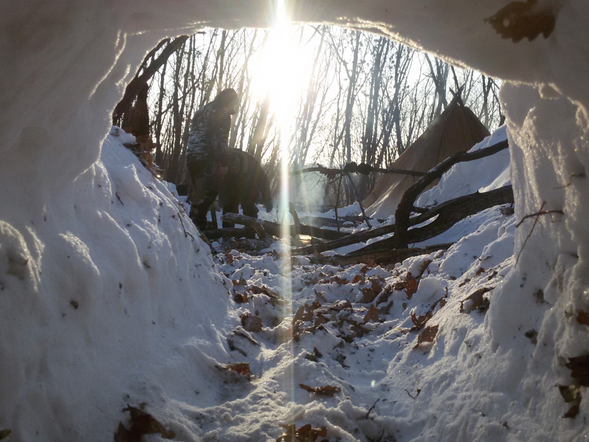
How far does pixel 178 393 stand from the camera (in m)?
2.04

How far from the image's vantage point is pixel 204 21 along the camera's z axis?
1608 mm

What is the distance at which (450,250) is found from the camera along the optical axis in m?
3.99

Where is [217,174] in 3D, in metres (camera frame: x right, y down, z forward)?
(-1.33, -0.81, 7.81)

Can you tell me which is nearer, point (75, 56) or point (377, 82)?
point (75, 56)

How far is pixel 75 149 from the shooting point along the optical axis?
1870mm

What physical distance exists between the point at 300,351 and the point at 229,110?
6.06 metres

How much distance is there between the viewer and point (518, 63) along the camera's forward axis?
1.35 metres

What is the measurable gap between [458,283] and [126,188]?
234cm

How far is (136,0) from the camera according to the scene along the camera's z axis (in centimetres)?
148

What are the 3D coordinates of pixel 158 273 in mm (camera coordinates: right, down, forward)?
(-764, 295, 2547)

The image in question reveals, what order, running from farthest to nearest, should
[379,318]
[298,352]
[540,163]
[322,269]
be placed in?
[322,269] > [379,318] > [298,352] > [540,163]

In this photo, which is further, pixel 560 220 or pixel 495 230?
pixel 495 230

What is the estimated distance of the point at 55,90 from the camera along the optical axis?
1.58 metres

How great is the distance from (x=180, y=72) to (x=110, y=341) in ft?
56.3

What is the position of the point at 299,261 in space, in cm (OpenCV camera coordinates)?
(8, 56, 613)

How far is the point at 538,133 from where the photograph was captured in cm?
162

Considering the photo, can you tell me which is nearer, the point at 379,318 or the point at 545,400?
the point at 545,400

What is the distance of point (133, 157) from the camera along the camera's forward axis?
134 inches

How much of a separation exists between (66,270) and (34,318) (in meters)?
0.27

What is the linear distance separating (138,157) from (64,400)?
7.42 ft

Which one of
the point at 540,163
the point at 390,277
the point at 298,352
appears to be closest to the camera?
the point at 540,163

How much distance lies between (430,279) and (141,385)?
2.30m
